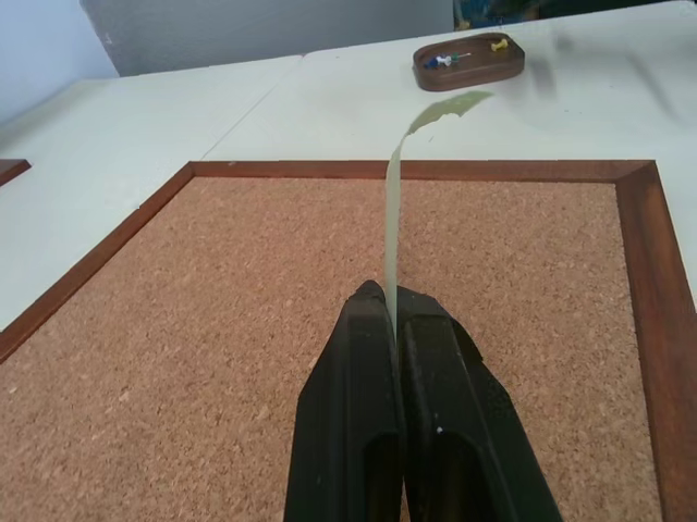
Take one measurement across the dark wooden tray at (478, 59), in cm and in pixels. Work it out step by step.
Actual span ≈ 9.0 cm
Opposite edges: (414, 71), (523, 51)
Span in pixels = √((523 - 414)² + (71 - 51)²) = 111 px
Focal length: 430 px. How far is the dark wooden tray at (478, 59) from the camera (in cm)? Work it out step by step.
Depth = focal length · actual span / span in pixels = 430 · 9.0 / 111 = 34.9 cm
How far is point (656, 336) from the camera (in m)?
0.141
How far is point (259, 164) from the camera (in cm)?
29.2
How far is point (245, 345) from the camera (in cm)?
17.6
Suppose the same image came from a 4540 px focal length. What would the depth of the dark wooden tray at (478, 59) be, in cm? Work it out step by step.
Depth = focal length · actual span / span in pixels = 4540 · 9.0 / 111 = 368.1 cm
